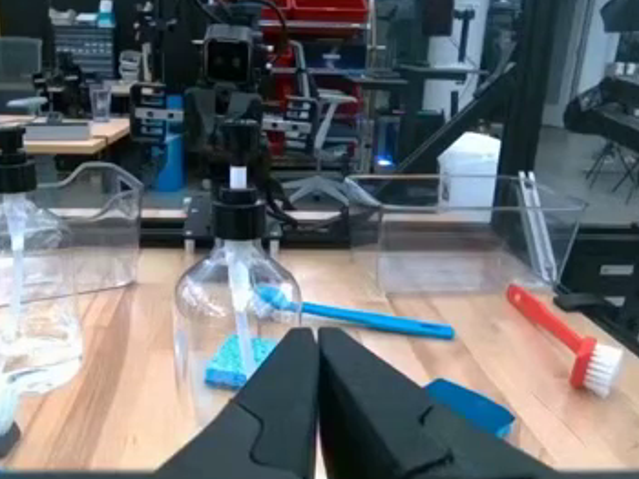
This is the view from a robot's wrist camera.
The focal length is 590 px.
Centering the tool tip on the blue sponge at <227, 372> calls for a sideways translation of 3 centimeters to the left.
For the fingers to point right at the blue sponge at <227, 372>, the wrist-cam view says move down.
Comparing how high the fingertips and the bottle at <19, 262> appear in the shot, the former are lower.
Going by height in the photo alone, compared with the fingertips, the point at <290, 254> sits higher.
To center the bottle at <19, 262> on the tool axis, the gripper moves 18 centimeters to the left and 9 centimeters down.
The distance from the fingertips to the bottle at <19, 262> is 34 centimeters.
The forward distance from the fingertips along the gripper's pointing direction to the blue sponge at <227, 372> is 18 centimeters.
